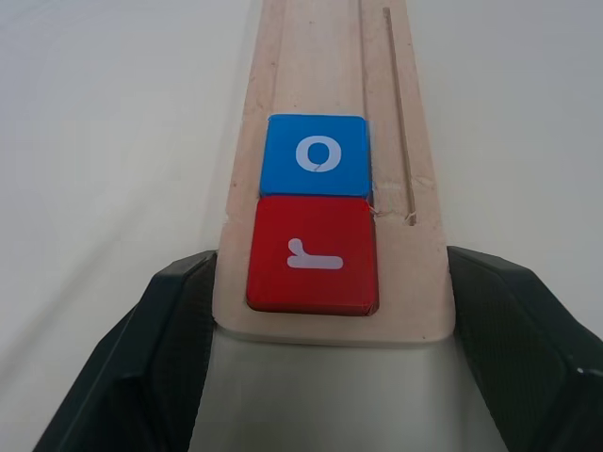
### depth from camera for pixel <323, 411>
8.9 cm.

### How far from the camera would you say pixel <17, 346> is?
10.3 cm.

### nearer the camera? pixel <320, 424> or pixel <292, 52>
Pixel <320, 424>.

